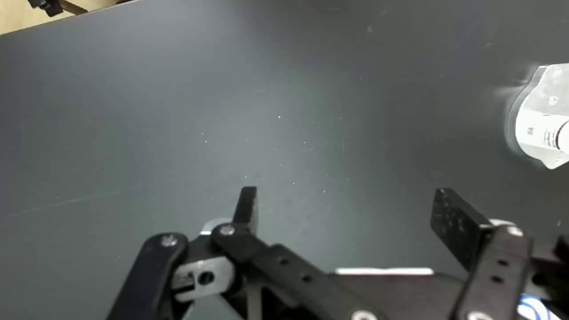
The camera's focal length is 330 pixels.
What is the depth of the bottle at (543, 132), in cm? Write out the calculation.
Real size: about 5.7 cm
Edges: (541, 147), (546, 113)
Apparent size = sqrt((546 - 541)^2 + (147 - 113)^2) = 34 px
Distance from the camera = focal length * real size / apparent size = 330 * 5.7 / 34 = 55.3 cm
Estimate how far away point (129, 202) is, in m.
0.52
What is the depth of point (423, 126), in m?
0.56
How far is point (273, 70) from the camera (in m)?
0.50
